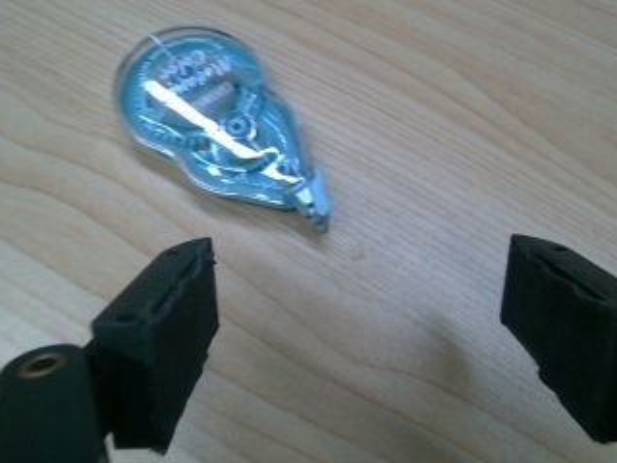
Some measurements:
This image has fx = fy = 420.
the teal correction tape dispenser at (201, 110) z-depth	13 cm
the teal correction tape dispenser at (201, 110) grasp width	4 cm
